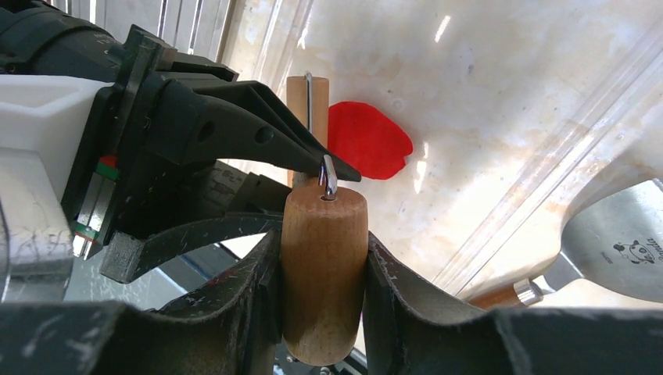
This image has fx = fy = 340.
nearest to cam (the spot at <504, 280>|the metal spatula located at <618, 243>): The metal spatula located at <618, 243>.
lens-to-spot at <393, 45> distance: 0.253 metres.
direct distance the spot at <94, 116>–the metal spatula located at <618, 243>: 0.286 metres.
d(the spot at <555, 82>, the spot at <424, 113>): 0.086 metres.
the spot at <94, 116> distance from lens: 0.096 metres.
